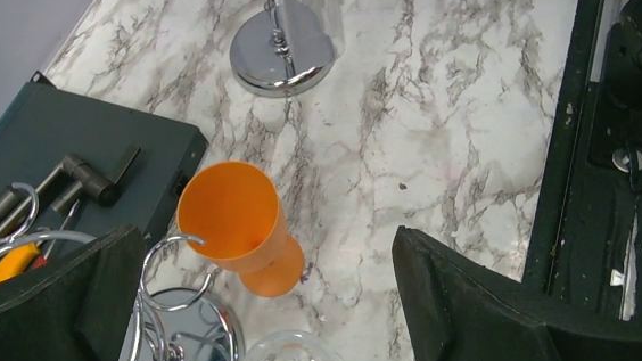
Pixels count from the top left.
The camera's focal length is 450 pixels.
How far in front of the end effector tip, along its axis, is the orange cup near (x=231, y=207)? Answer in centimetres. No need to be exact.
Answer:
Estimated 17 centimetres.
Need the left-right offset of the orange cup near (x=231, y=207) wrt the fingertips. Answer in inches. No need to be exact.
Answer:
Looks like 2 inches to the left.
